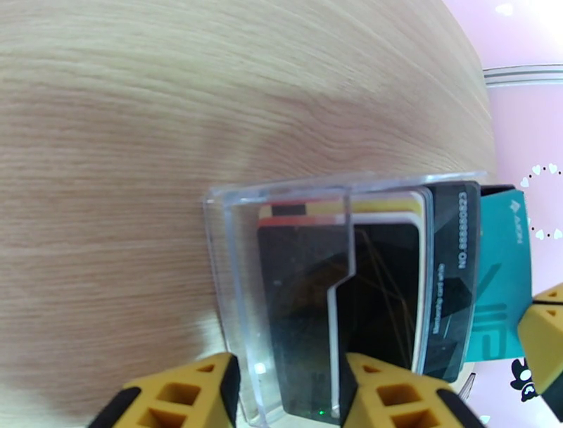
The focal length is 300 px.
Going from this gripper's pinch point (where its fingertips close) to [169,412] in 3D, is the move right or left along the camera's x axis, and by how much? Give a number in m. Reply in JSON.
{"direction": "left", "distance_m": 0.030}

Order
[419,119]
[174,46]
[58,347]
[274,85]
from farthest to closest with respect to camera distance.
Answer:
[419,119] → [274,85] → [174,46] → [58,347]

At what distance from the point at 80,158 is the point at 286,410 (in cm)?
12.6

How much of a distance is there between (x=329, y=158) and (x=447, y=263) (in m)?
0.071

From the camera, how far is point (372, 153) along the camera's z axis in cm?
15.7

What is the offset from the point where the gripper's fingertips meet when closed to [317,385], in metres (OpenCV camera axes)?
(0.010, 0.013, 0.007)

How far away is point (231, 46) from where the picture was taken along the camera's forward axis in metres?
0.097

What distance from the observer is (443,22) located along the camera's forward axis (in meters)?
0.280

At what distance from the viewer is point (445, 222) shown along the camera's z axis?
0.091 m

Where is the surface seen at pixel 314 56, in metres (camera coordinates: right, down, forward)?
(0.015, -0.078, 0.126)

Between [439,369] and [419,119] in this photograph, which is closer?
[439,369]

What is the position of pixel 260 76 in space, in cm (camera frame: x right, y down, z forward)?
(-0.9, -5.7, 10.7)

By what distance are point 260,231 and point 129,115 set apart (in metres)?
0.058

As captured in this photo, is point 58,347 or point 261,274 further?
point 261,274

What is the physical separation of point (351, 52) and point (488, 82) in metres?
0.621

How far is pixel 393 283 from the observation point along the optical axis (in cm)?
8.1

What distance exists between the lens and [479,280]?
4.40 inches

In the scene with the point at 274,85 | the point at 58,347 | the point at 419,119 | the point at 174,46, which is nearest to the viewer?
the point at 58,347

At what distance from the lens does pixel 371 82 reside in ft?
0.512

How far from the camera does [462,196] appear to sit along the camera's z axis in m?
0.089

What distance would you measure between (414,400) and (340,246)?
0.050m

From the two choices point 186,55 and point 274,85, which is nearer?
point 186,55

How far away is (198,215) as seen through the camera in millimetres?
95

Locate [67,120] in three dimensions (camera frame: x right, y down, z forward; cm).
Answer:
(-6.3, -2.9, 6.4)

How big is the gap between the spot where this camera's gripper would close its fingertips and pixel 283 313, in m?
0.019

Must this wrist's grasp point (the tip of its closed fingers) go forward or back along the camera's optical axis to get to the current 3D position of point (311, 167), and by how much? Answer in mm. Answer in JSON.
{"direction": "forward", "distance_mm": 37}

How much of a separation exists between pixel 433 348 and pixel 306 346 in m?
0.052
